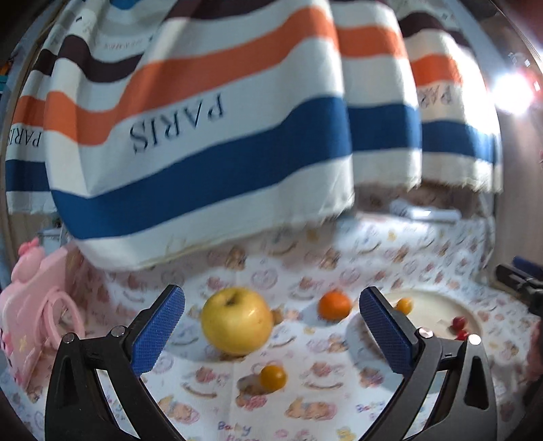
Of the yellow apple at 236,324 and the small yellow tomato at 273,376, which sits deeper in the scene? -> The yellow apple.
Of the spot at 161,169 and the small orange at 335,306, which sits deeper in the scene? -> The small orange at 335,306.
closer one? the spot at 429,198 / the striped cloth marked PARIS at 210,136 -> The striped cloth marked PARIS at 210,136.
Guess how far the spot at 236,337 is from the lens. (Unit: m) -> 0.194 m.
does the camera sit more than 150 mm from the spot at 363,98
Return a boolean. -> True
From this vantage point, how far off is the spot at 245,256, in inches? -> 10.8 in.
